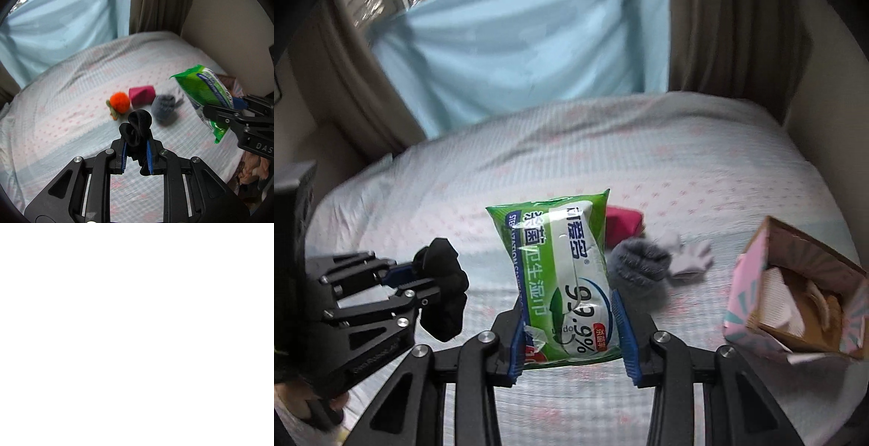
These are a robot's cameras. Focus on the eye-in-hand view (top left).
**Depth of the black sock at (137, 127) from the viewer (centimeters)? No need to be exact.**
10 centimeters

**What's the distance to point (158, 192) from the camera position (centimeters)? No need to be exact.**
24 centimeters

**distance from point (224, 110) to the black sock at (137, 127) (centimeters)? No need to be exact.**
10 centimeters

**Which is the far one, point (197, 103) or point (86, 108)?**
point (86, 108)

**Distance of point (169, 117) from the lens (centimeters)? No need to be exact.**
38 centimeters

**What's the z-distance of point (224, 110) from the camera (centimeters)? No need to be exact.**
9 centimeters

**How far back from the lens is point (60, 128) (centimeters)? No need to be exact.**
33 centimeters

